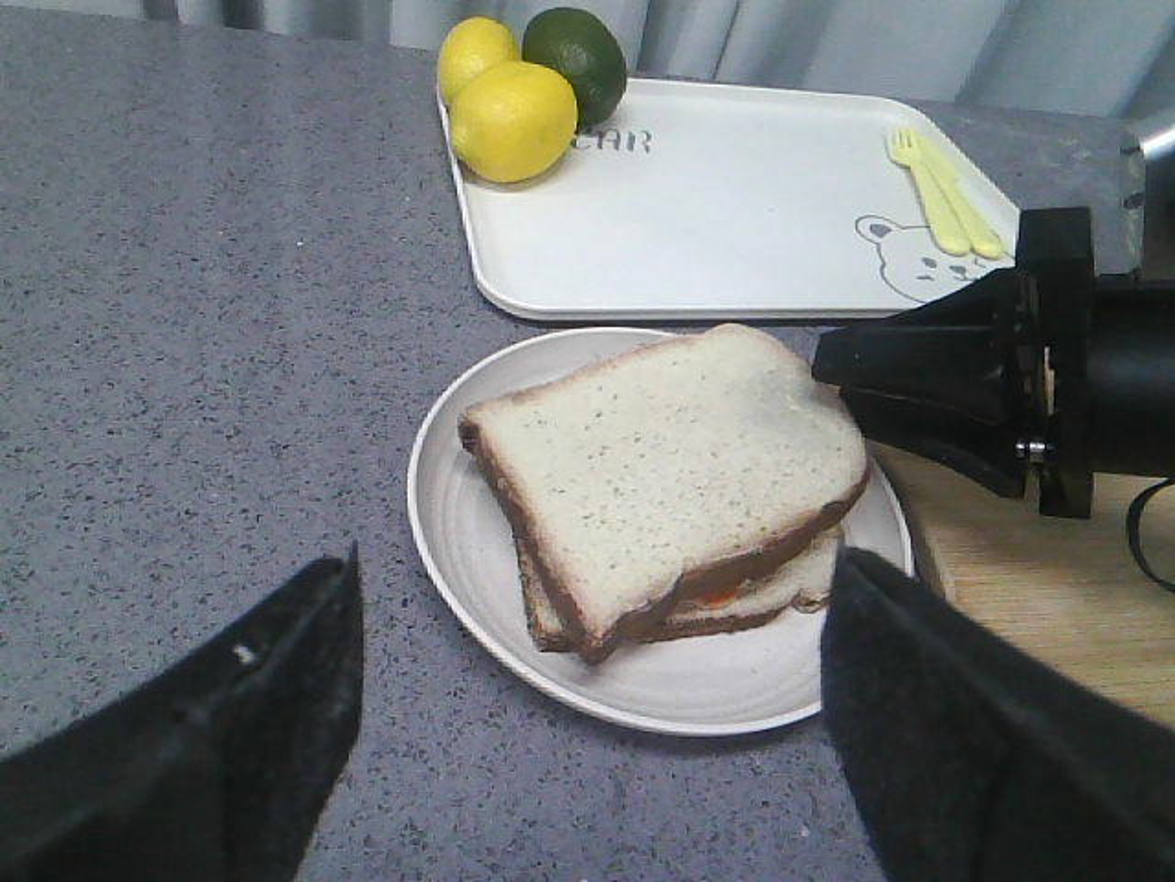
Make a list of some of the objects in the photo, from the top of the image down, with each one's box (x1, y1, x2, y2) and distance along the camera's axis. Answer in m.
yellow lemon: [437, 17, 520, 107], 0.559 m
yellow lemon: [450, 61, 576, 184], 0.504 m
white plate: [450, 79, 1019, 322], 0.568 m
yellow fork: [889, 129, 971, 255], 0.582 m
white plate: [408, 329, 912, 735], 0.318 m
wooden cutting board: [874, 445, 1175, 728], 0.363 m

